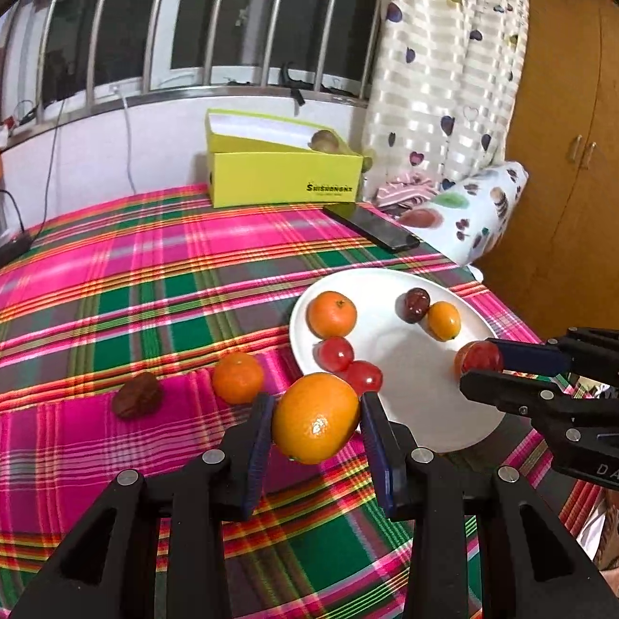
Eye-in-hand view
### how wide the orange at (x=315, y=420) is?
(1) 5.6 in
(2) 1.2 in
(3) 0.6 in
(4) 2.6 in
2

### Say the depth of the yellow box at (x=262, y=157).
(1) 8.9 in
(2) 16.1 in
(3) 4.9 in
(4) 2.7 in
2

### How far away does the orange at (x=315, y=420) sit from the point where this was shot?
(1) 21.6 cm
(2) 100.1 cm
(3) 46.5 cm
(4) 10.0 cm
4

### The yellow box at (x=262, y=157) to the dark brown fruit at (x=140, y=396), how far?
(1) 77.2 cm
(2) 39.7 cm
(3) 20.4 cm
2

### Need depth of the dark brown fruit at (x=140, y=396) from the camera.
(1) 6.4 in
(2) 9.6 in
1

